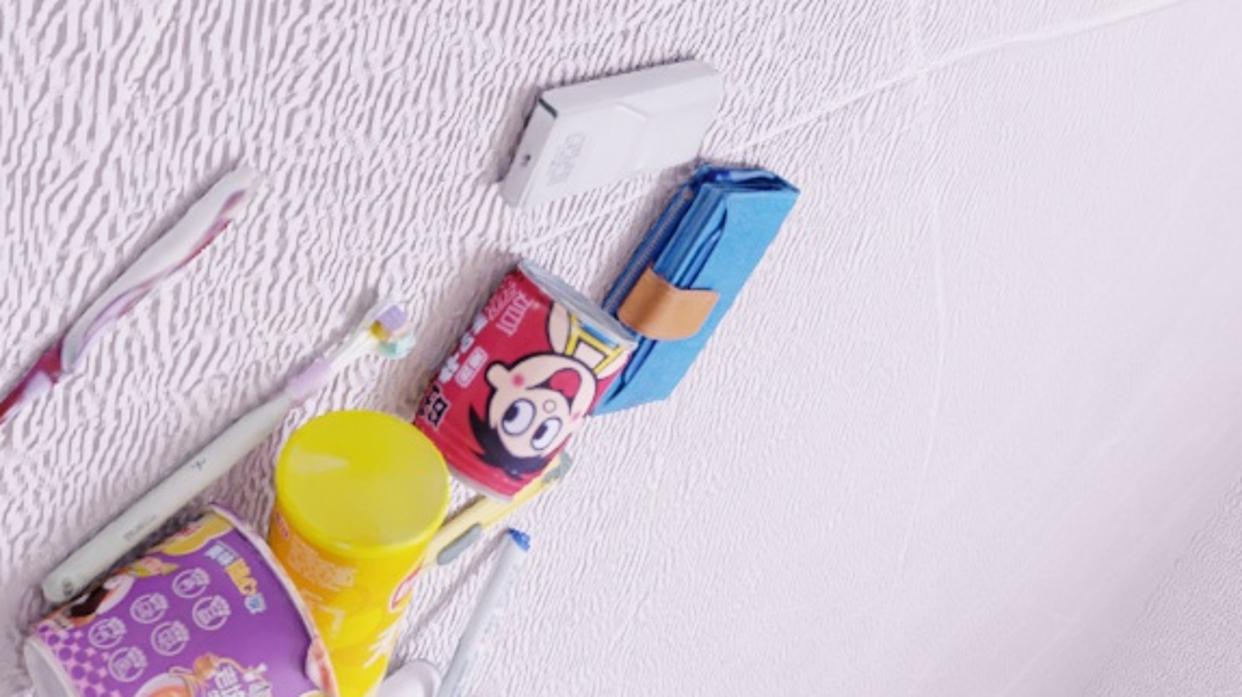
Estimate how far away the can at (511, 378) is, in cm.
89.5
